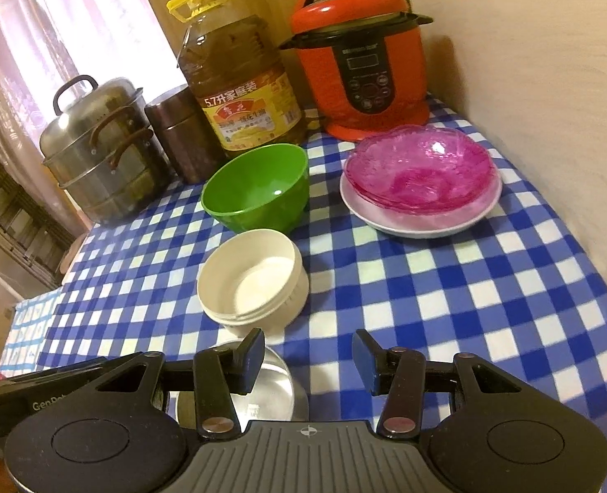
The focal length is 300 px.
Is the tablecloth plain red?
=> No, it has a blue and white checked pattern.
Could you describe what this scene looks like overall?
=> A table with a blue and white checked cloth holds bowls, plates and kitchenware, with a black gripper in the foreground. Green, white and metal bowls stand near the middle, and a pink dish rests on a pale plate to the right. At the back are a stacked metal pot, a dark canister, a big bottle of brown liquid and an orange and black cooker.
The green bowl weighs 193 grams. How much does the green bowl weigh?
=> The green bowl weighs 193 grams.
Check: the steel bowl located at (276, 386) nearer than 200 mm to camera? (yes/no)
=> no
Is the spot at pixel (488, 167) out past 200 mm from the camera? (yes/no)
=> yes
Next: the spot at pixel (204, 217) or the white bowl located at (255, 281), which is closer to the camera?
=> white bowl located at (255, 281)
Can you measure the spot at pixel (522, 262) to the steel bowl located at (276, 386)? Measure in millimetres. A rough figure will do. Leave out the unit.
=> 278
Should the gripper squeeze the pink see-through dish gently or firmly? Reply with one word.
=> Gently
